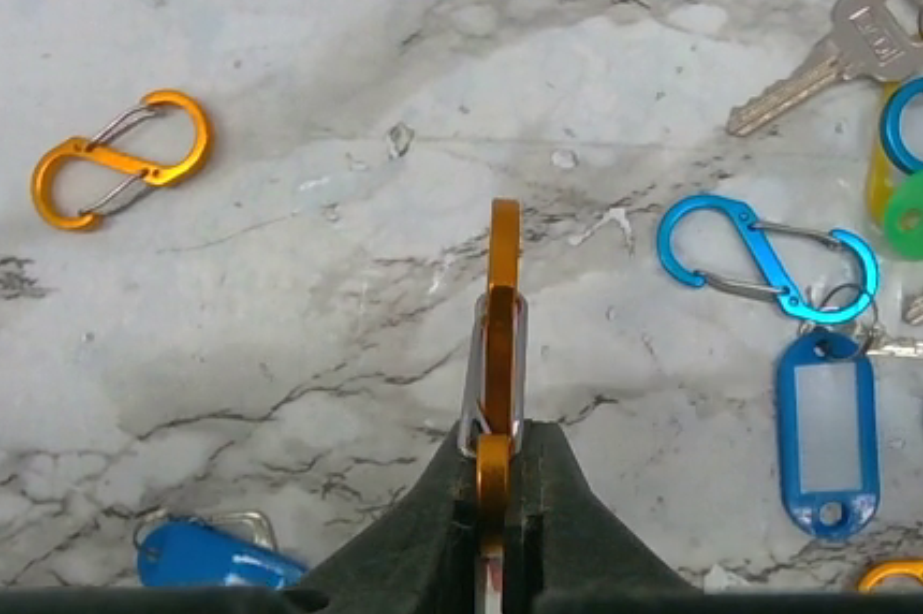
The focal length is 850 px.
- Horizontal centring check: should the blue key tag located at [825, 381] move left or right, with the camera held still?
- left
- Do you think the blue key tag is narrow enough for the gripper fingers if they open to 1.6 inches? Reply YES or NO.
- YES
